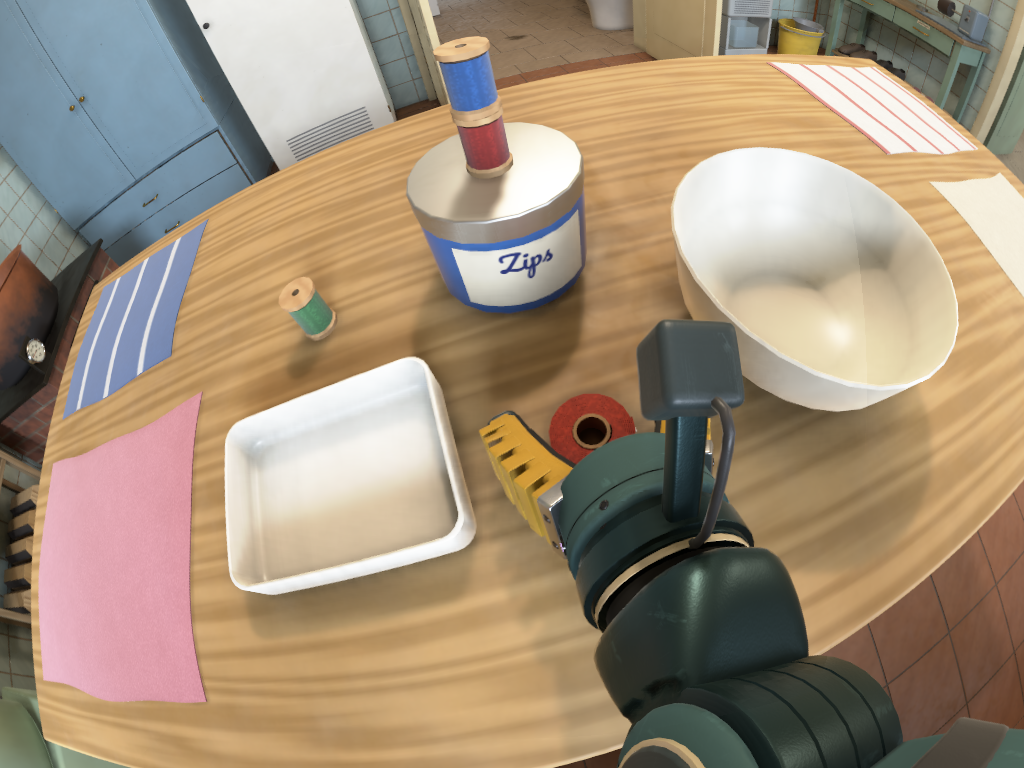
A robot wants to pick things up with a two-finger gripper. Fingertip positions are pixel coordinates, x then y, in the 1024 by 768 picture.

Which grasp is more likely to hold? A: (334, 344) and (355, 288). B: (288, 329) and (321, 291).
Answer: B

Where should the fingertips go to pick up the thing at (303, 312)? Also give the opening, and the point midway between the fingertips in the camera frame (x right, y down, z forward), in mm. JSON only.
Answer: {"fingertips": [[290, 337], [338, 295]], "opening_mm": 53, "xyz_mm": [-162, -55, 342]}

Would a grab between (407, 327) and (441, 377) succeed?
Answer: No

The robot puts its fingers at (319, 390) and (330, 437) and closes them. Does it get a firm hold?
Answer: Yes

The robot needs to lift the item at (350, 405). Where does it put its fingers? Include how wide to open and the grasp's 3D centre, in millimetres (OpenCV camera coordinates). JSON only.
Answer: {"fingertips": [[318, 384], [342, 441]], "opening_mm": 54, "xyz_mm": [-129, 20, 301]}

